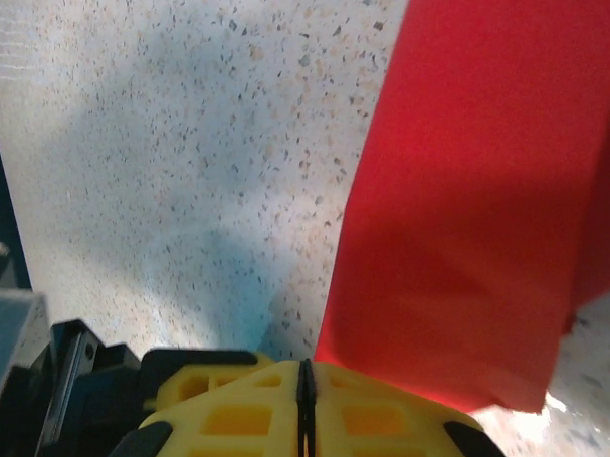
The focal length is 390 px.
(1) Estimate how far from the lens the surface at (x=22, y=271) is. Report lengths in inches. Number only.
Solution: 24.1
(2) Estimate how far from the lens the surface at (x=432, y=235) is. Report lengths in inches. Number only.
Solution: 3.8
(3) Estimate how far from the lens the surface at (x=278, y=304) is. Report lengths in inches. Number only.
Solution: 6.1
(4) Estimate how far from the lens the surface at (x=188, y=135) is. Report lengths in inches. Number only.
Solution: 7.1
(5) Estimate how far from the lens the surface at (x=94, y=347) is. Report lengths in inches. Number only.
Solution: 6.0
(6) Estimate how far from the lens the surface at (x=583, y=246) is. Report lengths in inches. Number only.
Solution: 3.0
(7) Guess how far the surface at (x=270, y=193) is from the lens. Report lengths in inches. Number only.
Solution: 5.7
